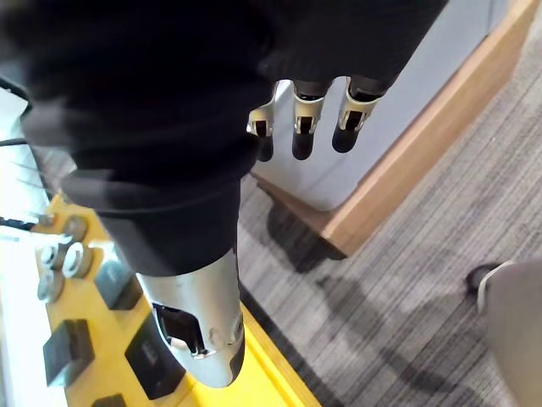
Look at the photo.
**Question:** What's the camera depth reading for the floor @ (406,255)?
**Answer:** 532 mm

**Question:** Along the viewing direction, how far away is the spot at pixel (510,55)?
**Answer:** 457 mm

**Question:** Does the spot at pixel (305,44) or the spot at pixel (93,365) sit farther from the camera?
**Answer:** the spot at pixel (93,365)

**Question:** What's the depth of the spot at pixel (434,190) in this frame?
**Answer:** 539 mm

**Question:** i need the depth for the spot at pixel (210,186)
**Answer:** 52 mm

**Question:** What depth does the camera see the spot at pixel (406,41) at?
**Answer:** 68 mm

**Question:** the depth at the spot at pixel (117,326)?
**Answer:** 557 mm

**Question:** need distance the spot at pixel (434,190) to the floor @ (406,255)
**Answer:** 151 mm

